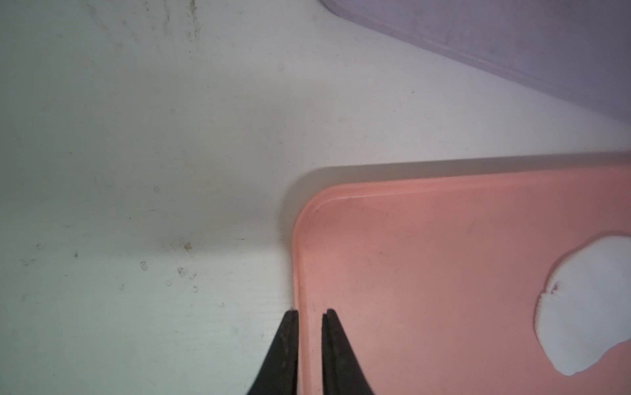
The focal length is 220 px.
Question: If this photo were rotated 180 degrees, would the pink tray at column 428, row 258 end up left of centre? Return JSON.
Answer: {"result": "yes"}

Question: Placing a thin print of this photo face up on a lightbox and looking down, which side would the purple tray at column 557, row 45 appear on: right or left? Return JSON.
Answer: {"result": "right"}

